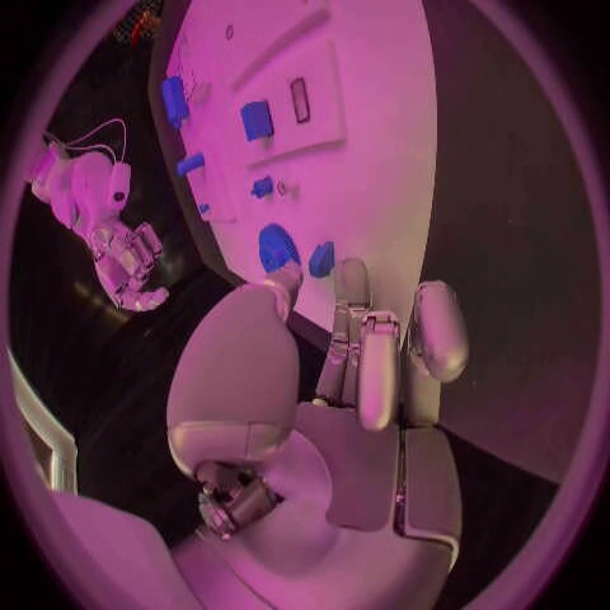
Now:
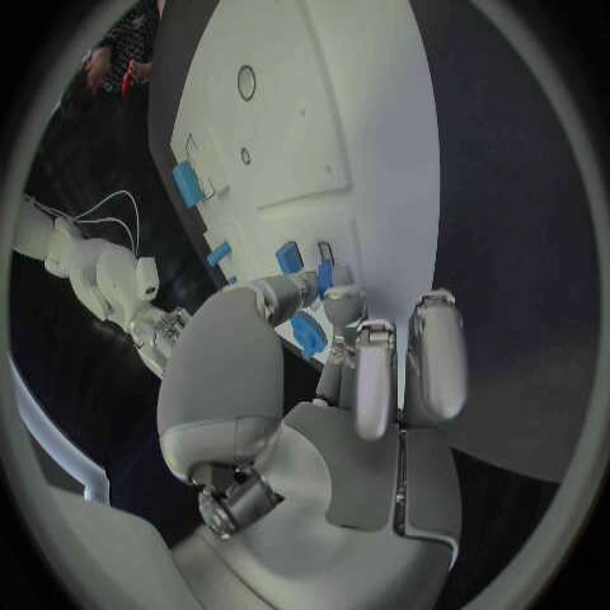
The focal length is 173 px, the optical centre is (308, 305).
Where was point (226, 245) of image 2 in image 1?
[200, 158]
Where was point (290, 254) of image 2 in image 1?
[256, 106]
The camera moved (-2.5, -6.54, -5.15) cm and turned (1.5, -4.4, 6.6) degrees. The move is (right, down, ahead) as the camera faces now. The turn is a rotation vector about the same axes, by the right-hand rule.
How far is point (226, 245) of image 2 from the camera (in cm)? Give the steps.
Match in image 1: (200, 158)
Lens distortion: too large to triangulate
Estimated depth: about 23.5 cm
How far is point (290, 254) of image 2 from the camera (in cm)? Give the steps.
Match in image 1: (256, 106)
Lens distortion: too large to triangulate
Estimated depth: about 13.9 cm
